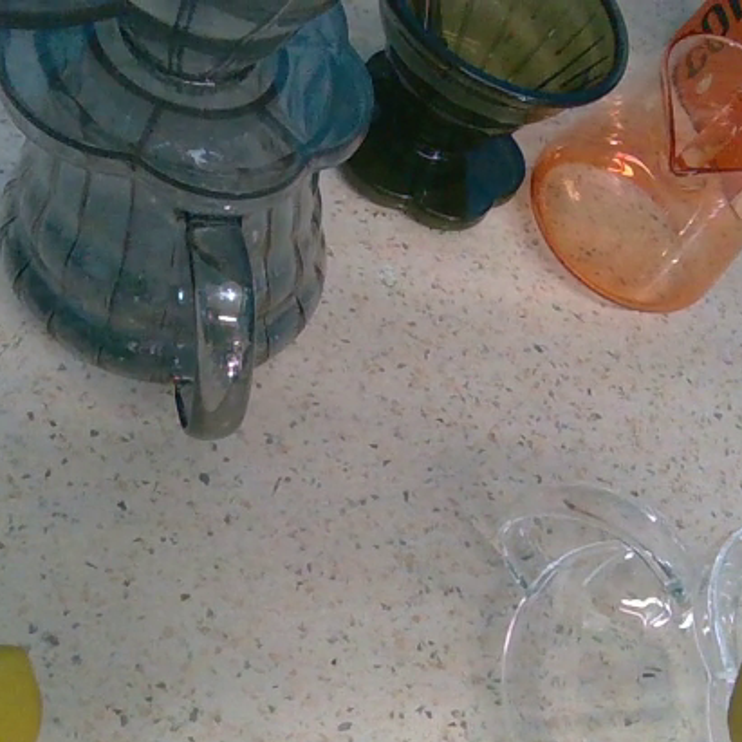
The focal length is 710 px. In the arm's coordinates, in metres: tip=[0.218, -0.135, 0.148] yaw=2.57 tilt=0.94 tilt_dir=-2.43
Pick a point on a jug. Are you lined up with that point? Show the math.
Jug: pixel (634, 161)
Spot straight below the gripper: (217, 717)
Gap right in the picture ≈ 0.188 m
Gap up in the picture ≈ 0.273 m
Picture right, in the arm's axes = (cos(yaw), sin(yaw)) = (cos(2.57), sin(2.57)) = (-0.841, 0.541)
Picture up, in the arm's axes = (-sin(yaw), cos(yaw)) = (-0.541, -0.841)
Move = gap right × picture right + gap up × picture up = 0.188 × (-0.841, 0.541) + 0.273 × (-0.541, -0.841) = (-0.306, -0.128) m
Goal = tip + move = (0.218, -0.135) + (-0.306, -0.128) = (-0.088, -0.263) m
Length of the move = √((-0.306)² + (-0.128)²) = 0.332 m
Lined up (within 0.02 m)? 0.332 ≥ 0.02, so no
